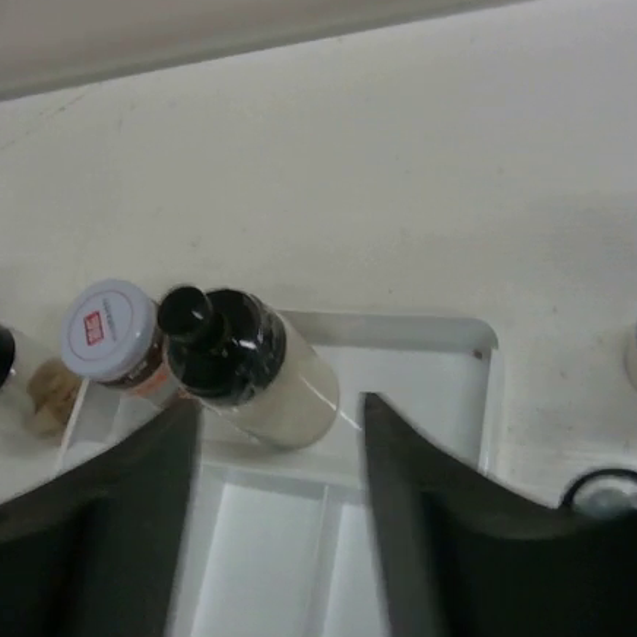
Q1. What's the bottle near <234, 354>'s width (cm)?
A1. 6 centimetres

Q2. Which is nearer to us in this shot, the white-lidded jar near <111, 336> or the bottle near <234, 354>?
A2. the bottle

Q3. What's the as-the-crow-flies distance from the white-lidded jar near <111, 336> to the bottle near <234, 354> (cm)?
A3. 9 centimetres

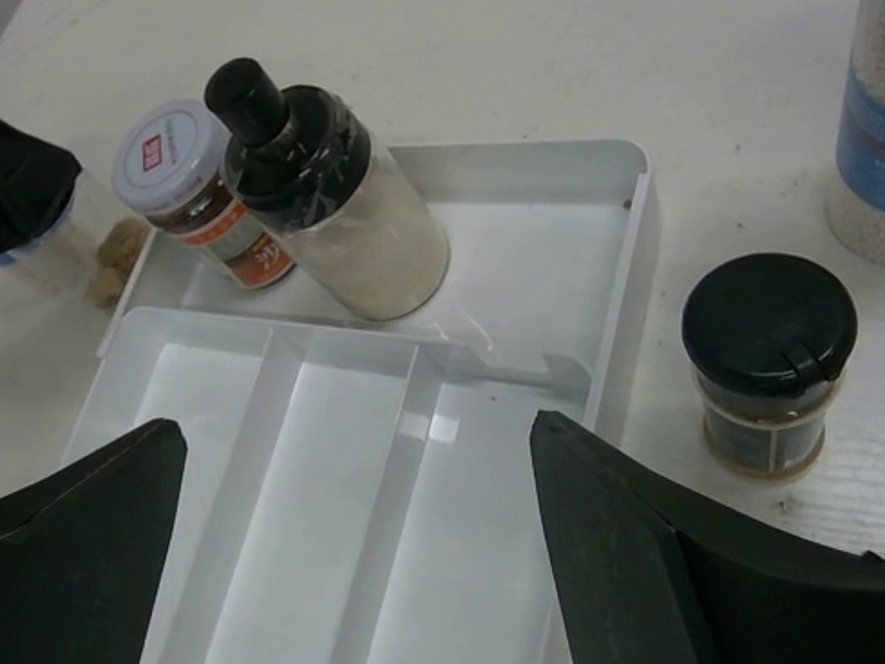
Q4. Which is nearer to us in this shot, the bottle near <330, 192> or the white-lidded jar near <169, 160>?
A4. the bottle

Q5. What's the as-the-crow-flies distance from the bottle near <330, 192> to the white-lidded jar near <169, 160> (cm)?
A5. 10 centimetres

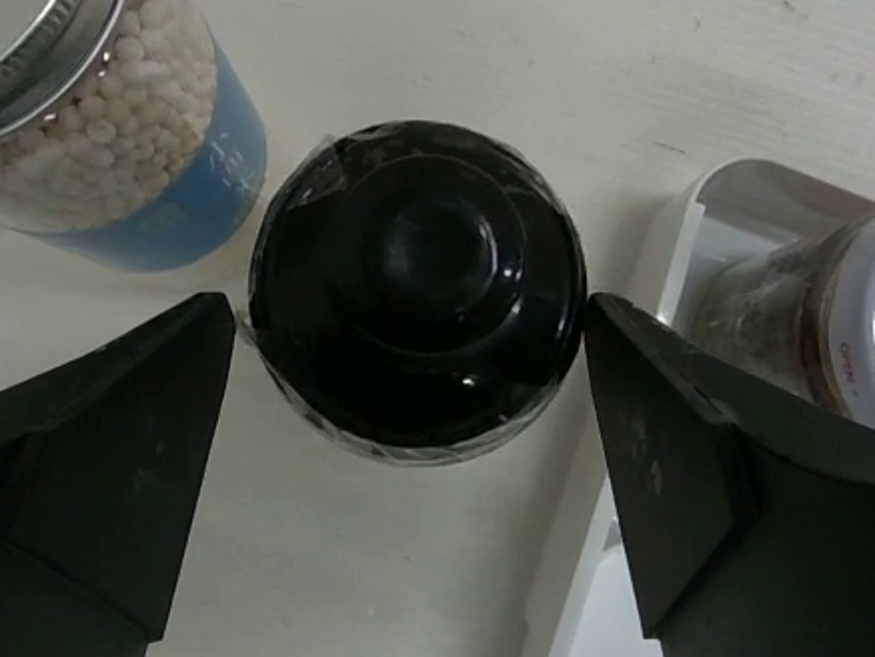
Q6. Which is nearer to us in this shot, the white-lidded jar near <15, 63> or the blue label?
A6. the white-lidded jar

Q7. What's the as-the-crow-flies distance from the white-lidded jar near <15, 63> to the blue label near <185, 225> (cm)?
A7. 8 centimetres

